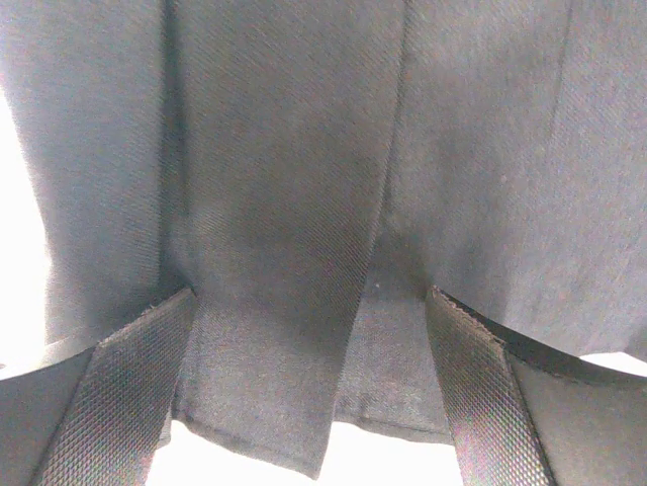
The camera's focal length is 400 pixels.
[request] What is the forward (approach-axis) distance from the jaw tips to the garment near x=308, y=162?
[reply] 2.2 cm
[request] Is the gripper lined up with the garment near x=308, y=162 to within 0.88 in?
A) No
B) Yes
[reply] A) No
